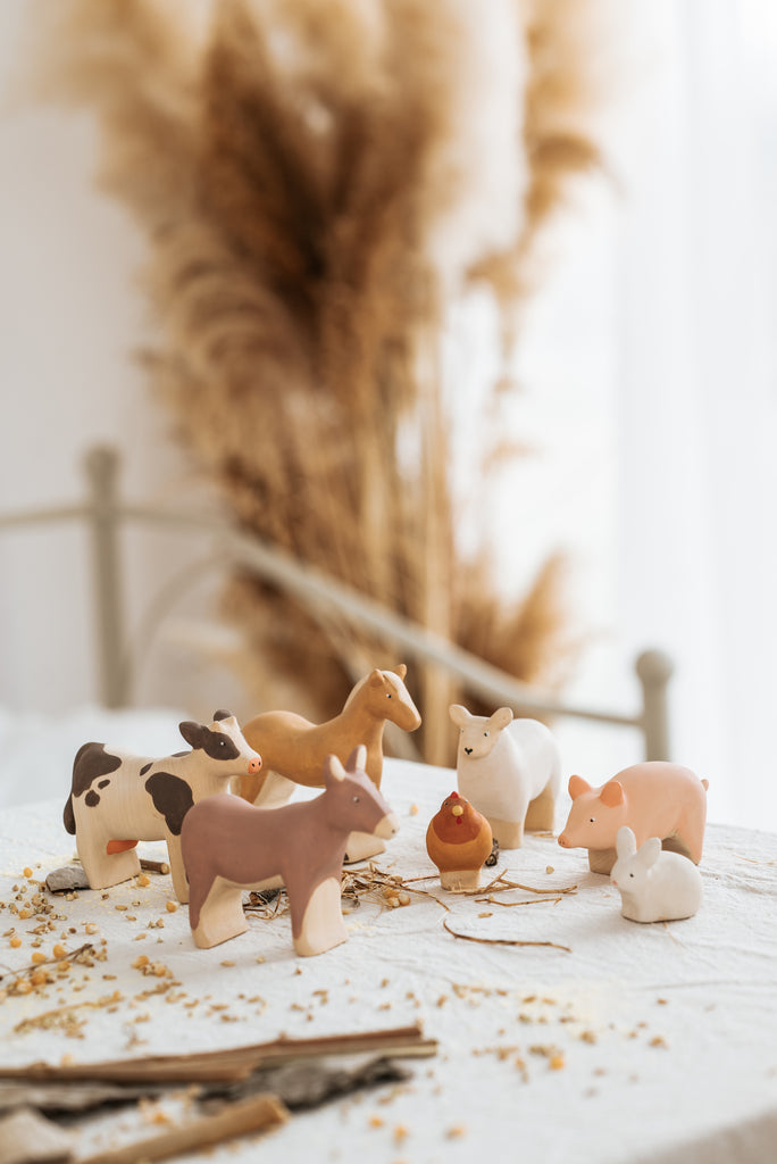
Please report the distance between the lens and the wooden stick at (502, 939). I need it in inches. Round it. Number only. 36
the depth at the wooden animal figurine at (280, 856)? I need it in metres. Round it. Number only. 0.90
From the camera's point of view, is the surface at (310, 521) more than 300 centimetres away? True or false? False.
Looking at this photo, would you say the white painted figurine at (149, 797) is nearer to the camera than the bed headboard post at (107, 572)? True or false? True.
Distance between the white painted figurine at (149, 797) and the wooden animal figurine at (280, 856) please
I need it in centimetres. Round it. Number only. 11
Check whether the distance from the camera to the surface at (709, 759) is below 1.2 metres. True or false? False.
